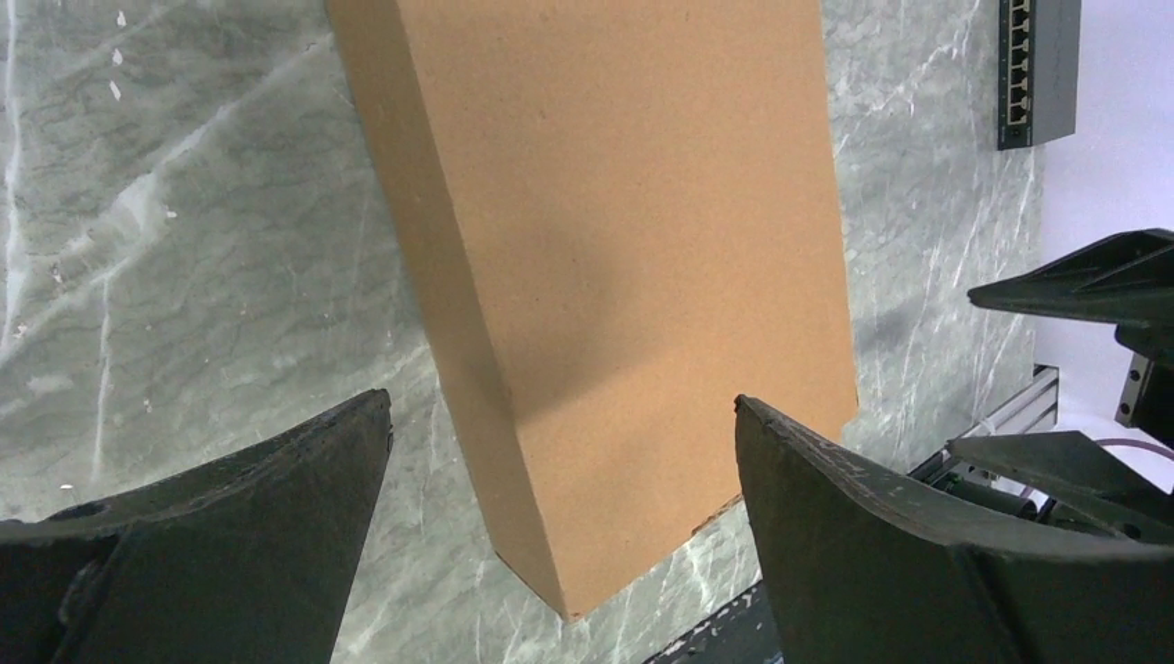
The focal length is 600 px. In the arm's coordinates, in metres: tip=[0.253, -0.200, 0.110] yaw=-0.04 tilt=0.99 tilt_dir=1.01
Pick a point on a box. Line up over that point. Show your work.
Box: pixel (597, 130)
Spot straight below the gripper: (478, 382)
Error right in the picture ≈ 0.034 m
Error up in the picture ≈ 0.078 m
Picture right, in the arm's axes = (cos(yaw), sin(yaw)) = (cos(-0.04), sin(-0.04)) = (0.999, -0.040)
Picture up, in the arm's axes = (-sin(yaw), cos(yaw)) = (0.040, 0.999)
Move = error right * picture right + error up * picture up = 0.034 * (0.999, -0.040) + 0.078 * (0.040, 0.999) = (0.037, 0.077) m
Target = tip + move = (0.253, -0.200) + (0.037, 0.077) = (0.290, -0.123) m
Length of the move = sqrt(0.037^2 + 0.077^2) = 0.085 m
Lined up already (within 0.02 m)? 0.085 >= 0.02, so no
